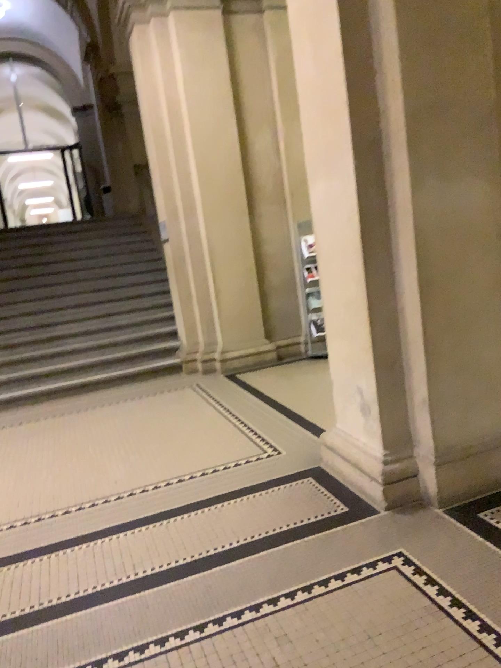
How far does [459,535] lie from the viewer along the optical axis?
2.59m

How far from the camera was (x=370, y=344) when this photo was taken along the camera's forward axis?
2895 millimetres

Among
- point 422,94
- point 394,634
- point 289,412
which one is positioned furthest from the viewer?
point 289,412

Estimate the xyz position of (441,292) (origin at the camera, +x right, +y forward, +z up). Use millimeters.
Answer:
(962, 2781, 173)

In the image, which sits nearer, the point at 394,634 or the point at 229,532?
the point at 394,634

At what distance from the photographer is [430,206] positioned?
270 centimetres

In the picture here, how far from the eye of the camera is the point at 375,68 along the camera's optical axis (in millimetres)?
2672

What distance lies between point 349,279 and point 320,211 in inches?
18.1

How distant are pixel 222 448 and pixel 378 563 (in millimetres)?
1816

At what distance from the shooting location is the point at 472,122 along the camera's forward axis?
2734 millimetres

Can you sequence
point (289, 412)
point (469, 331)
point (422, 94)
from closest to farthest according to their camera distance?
point (422, 94)
point (469, 331)
point (289, 412)

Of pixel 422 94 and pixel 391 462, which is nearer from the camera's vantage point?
pixel 422 94

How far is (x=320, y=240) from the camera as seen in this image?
10.6 ft

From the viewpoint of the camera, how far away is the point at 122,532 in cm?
303

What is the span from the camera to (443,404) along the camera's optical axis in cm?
287

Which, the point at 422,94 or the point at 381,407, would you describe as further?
the point at 381,407

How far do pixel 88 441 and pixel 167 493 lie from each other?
4.65 feet

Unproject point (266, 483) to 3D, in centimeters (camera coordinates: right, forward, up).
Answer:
(10, 342, -96)

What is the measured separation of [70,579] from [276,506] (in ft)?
3.69

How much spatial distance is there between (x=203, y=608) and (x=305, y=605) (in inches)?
16.6

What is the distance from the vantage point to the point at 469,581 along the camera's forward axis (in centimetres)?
225

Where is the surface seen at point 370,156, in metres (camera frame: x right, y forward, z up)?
(0.61, 2.78, 0.85)

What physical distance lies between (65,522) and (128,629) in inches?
45.7
